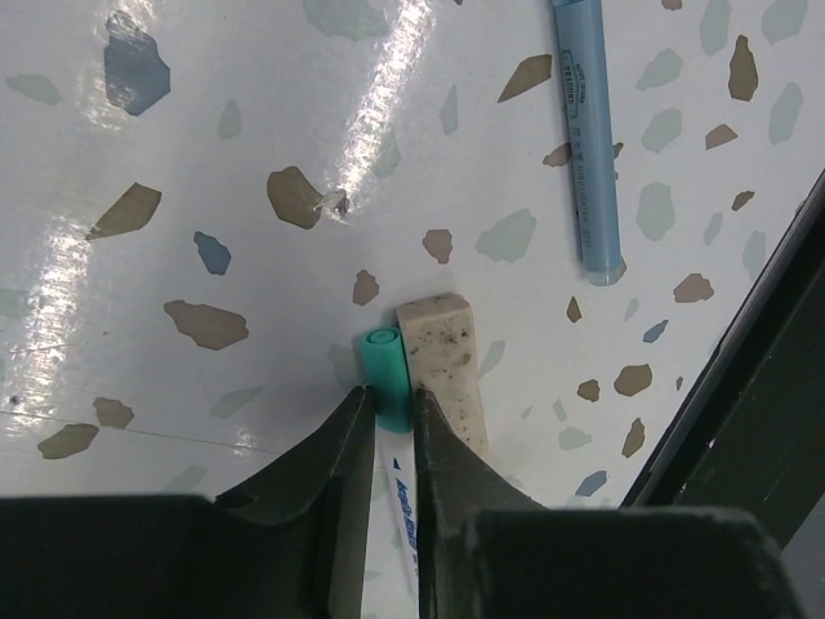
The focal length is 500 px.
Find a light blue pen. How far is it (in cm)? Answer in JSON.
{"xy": [580, 26], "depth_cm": 12.7}
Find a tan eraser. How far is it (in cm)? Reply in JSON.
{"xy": [436, 323], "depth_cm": 14.0}
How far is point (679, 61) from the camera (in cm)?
14.9
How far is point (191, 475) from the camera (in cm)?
14.3
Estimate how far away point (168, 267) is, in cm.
12.0
